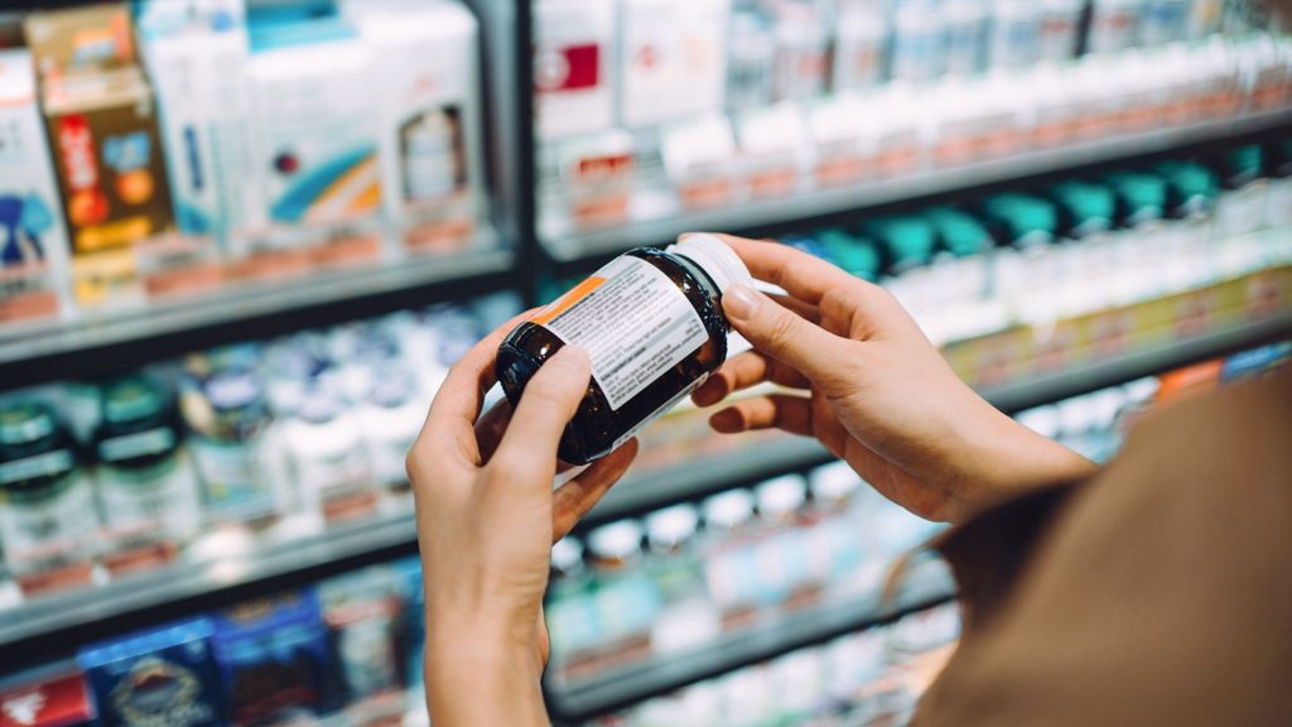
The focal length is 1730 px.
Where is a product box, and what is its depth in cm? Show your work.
Position in the image: (366, 640)
Edges: (356, 572), (376, 720)
Size in the image = √((376 − 356)² + (720 − 572)²) = 149 px
Physical size ≈ 9.5 cm
Distance from the camera = focal length × physical size / size in the image = 1730 × 9.5 / 149 = 110.3 cm
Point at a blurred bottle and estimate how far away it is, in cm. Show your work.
Position in the image: (144, 475)
Edges: (133, 376), (154, 563)
Size in the image = √((154 − 133)² + (563 − 376)²) = 188 px
Physical size ≈ 10.6 cm
Distance from the camera = focal length × physical size / size in the image = 1730 × 10.6 / 188 = 97.5 cm
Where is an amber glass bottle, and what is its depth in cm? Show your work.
Position in the image: (632, 338)
Edges: (514, 403), (736, 255)
Size in the image = √((736 − 514)² + (403 − 255)²) = 267 px
Physical size ≈ 11.6 cm
Distance from the camera = focal length × physical size / size in the image = 1730 × 11.6 / 267 = 75.2 cm
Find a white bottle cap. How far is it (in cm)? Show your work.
Position in the image: (713, 259)
Edges: (681, 241), (752, 282)
Size in the image = √((752 − 681)² + (282 − 241)²) = 82 px
Physical size ≈ 3.7 cm
Distance from the camera = focal length × physical size / size in the image = 1730 × 3.7 / 82 = 78.1 cm
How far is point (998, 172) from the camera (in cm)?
113.3
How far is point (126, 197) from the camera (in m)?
0.925
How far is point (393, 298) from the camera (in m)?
0.977
